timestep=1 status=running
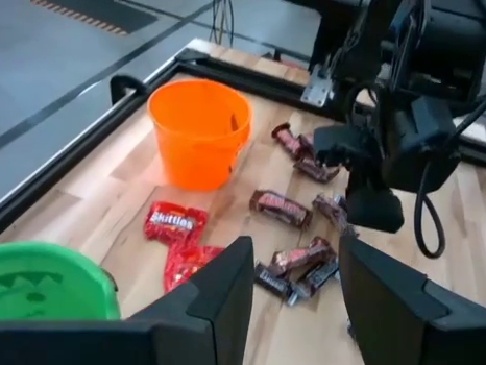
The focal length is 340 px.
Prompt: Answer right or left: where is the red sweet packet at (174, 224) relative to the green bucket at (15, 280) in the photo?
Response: right

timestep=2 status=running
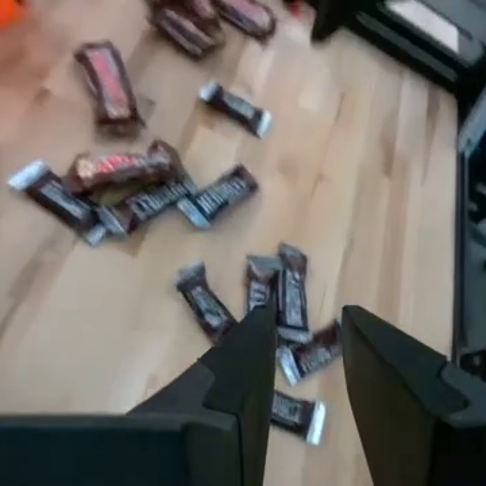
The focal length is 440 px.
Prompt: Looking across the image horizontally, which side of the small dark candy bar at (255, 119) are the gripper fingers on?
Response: right

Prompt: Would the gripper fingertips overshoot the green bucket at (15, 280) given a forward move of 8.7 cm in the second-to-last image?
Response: No

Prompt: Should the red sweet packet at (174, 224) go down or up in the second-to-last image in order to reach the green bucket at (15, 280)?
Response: down

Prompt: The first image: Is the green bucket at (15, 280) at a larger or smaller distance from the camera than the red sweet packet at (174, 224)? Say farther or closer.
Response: closer

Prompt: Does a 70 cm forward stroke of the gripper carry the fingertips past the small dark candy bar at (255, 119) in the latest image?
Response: Yes

